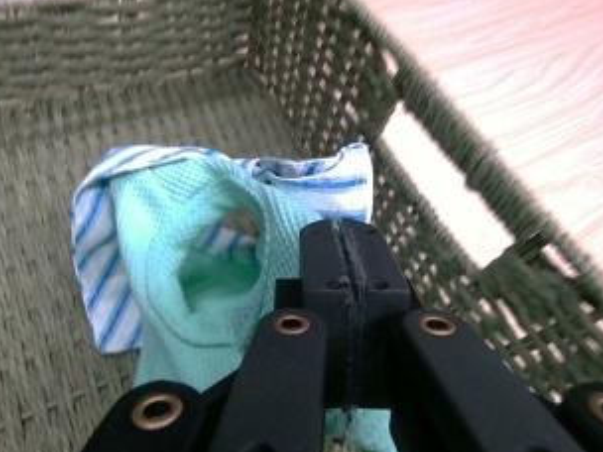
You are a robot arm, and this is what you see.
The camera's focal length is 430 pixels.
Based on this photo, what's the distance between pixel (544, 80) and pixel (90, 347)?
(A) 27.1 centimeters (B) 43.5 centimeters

B

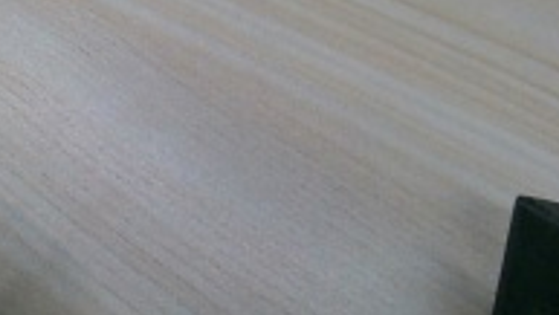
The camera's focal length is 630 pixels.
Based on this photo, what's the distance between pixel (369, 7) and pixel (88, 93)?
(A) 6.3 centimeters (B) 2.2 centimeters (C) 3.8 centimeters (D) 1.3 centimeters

A

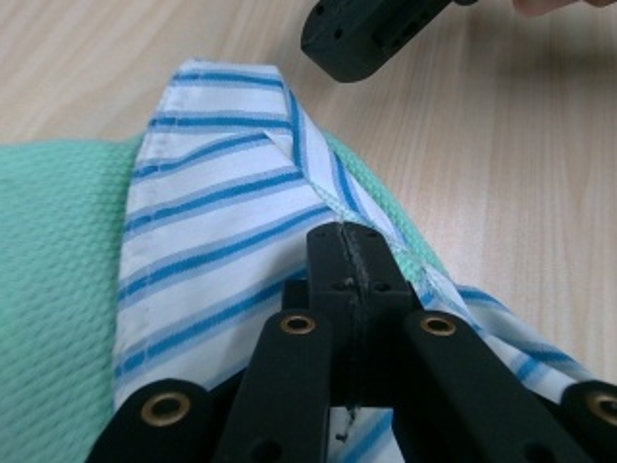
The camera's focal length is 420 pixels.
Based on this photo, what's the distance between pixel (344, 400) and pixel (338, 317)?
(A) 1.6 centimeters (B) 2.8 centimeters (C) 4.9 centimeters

A

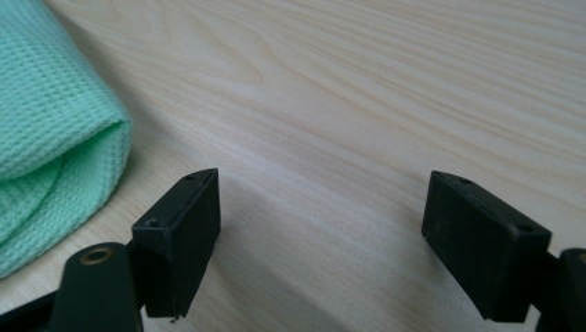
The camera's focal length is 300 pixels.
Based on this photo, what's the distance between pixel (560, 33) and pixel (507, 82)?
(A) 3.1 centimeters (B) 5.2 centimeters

B

